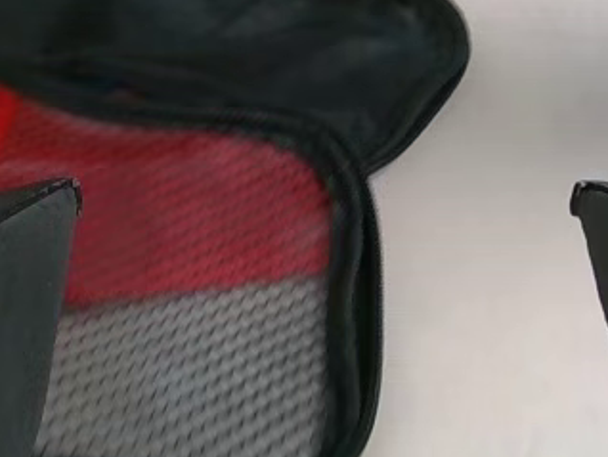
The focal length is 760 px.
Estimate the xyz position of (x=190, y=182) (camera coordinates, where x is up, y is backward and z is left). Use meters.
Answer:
(0.014, -0.227, 0.034)

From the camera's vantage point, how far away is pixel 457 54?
0.900 feet

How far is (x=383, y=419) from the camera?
7.64 inches

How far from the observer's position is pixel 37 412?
0.087 meters

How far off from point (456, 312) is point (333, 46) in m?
0.113

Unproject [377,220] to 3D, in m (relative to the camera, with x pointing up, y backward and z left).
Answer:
(0.003, -0.218, -0.021)

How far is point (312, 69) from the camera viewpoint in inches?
10.41

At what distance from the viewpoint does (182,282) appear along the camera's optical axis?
0.689 feet

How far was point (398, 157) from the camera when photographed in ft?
0.810

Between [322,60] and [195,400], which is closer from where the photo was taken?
[195,400]

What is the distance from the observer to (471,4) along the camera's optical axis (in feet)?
1.009

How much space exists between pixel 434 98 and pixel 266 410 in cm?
12.7

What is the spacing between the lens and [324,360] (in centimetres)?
19.4

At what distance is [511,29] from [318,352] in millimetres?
170

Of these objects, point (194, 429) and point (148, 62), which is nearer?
point (194, 429)

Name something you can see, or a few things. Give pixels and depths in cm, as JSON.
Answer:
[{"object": "case", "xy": [153, 6], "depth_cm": 28.4}]

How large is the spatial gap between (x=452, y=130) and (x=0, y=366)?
0.206 metres
